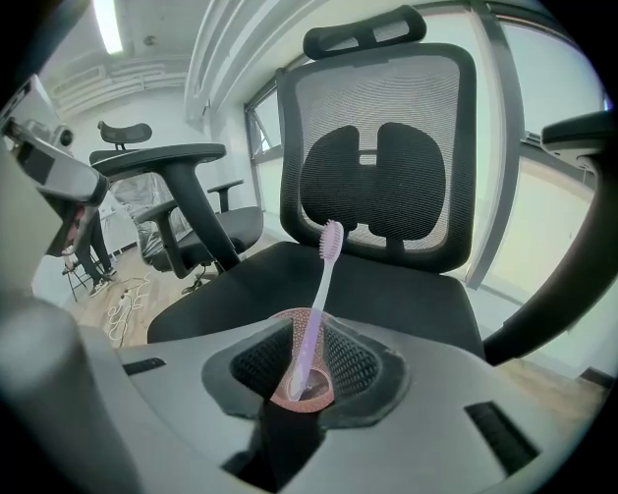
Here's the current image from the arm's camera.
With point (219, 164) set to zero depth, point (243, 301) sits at -197.2 centimetres.
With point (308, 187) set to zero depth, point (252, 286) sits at -8.0 centimetres.
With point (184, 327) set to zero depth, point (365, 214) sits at 14.3 centimetres.
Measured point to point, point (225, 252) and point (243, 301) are 14.7 centimetres apart.
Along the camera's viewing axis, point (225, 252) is 33.6 centimetres out.
